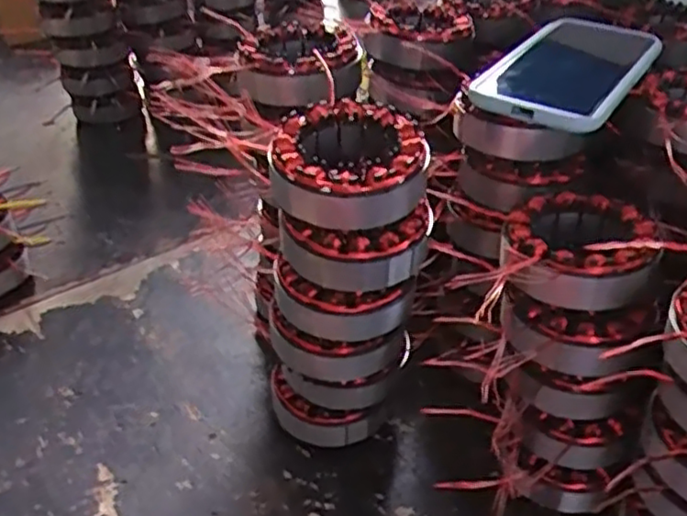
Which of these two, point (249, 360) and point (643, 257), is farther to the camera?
point (249, 360)

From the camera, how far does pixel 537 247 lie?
14.48 inches

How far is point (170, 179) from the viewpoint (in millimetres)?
818

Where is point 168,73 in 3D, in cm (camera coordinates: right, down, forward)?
(-11.6, -12.2, 46.2)

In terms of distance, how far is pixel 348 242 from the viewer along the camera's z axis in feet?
1.219

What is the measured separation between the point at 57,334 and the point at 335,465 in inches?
10.68

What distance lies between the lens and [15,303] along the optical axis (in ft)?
2.048

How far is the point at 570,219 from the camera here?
0.412 metres

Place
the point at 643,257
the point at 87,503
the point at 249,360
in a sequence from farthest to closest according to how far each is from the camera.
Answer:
the point at 249,360 > the point at 87,503 > the point at 643,257

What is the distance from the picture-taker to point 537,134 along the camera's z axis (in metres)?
0.426

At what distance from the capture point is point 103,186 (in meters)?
0.869

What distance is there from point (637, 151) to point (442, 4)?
8.76 inches

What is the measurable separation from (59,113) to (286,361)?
0.672 metres

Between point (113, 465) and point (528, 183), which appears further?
point (113, 465)

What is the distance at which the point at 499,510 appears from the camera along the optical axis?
1.410 feet

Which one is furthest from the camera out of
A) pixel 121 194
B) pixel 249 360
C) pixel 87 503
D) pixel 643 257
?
pixel 121 194

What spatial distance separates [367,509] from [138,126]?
682 mm

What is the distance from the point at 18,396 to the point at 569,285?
1.362 ft

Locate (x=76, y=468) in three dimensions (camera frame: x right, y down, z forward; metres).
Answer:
(-0.182, 0.144, 0.477)

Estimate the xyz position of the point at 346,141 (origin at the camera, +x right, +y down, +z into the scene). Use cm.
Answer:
(0.2, -6.8, 40.1)

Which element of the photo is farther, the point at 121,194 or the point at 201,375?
the point at 121,194

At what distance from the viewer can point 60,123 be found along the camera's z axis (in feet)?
3.117
